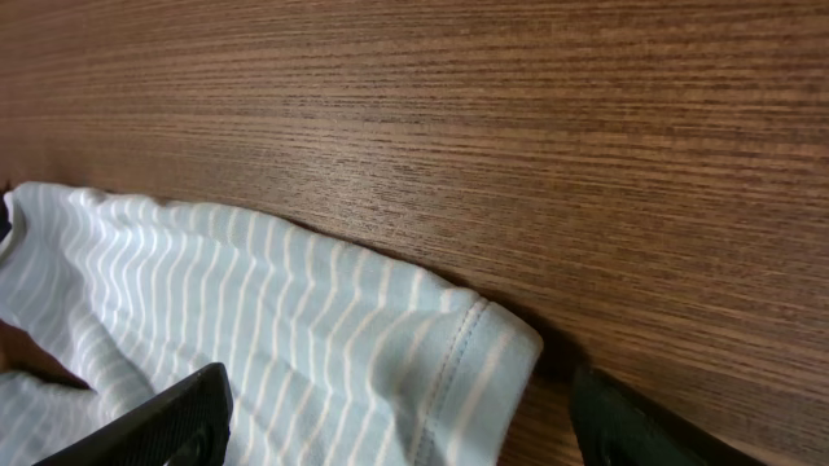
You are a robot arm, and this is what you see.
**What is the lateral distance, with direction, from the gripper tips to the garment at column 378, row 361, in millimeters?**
10 millimeters to the left, roughly.

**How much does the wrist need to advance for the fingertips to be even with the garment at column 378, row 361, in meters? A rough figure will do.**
About 0.04 meters, forward only.

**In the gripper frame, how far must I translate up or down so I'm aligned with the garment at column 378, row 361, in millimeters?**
You'd move 25 millimeters down.

